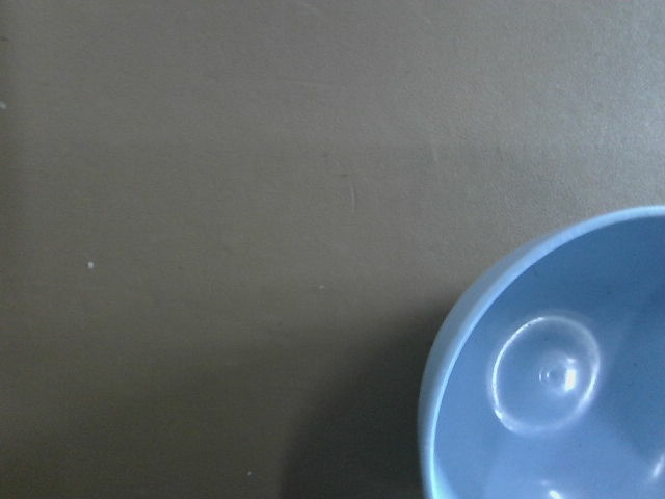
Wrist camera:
- How far is point (285,450) from where the picture was taken?
- 18.3 centimetres.
- Give me the range from the camera to point (321,48).
- 17.6 centimetres.
- Find the distance between point (565,374) and the camera.
- 18.1 centimetres.
- what depth is point (131,28) at
- 16.9 centimetres.
- I want to know how far point (170,63) is from point (565,374).
- 18.3 centimetres.
